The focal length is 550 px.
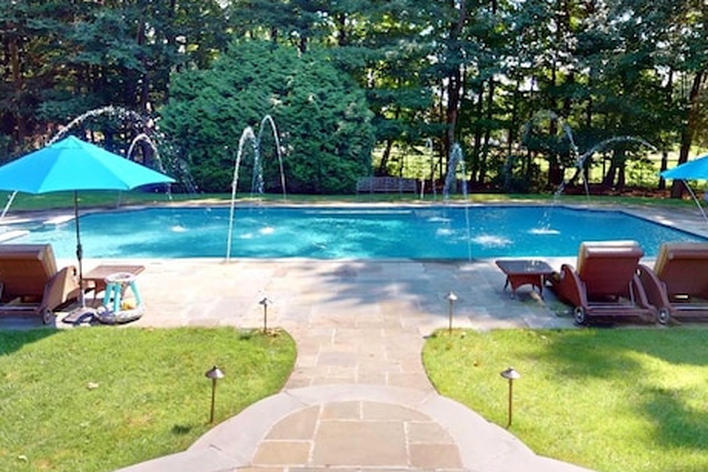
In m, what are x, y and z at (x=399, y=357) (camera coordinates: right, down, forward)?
(0.39, 1.05, 4.84)

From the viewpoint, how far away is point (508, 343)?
5.12m

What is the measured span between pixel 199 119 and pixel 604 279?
529 inches

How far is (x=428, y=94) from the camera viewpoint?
59.5 feet

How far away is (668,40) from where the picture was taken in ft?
53.0

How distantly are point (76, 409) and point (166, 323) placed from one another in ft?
5.96

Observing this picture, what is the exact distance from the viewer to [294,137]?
16.3 m

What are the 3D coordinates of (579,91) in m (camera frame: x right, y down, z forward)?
(7.26, -4.68, 17.38)

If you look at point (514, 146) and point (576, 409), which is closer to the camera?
point (576, 409)

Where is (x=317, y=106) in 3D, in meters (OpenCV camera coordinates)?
(-1.10, -3.94, 16.36)

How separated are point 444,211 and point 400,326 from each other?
8.60 metres

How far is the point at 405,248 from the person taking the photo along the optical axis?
10.2m

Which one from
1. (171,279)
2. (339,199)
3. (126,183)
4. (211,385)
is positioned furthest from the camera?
(339,199)

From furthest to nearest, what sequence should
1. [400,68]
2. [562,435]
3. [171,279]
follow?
[400,68]
[171,279]
[562,435]

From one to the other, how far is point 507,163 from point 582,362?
15745 mm

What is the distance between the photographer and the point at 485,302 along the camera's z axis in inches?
252

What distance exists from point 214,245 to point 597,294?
264 inches

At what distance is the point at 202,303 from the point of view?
632 cm

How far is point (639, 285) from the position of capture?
5964 millimetres

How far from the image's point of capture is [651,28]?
16098 millimetres

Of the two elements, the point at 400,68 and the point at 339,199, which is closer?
the point at 339,199

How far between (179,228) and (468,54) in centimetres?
1126
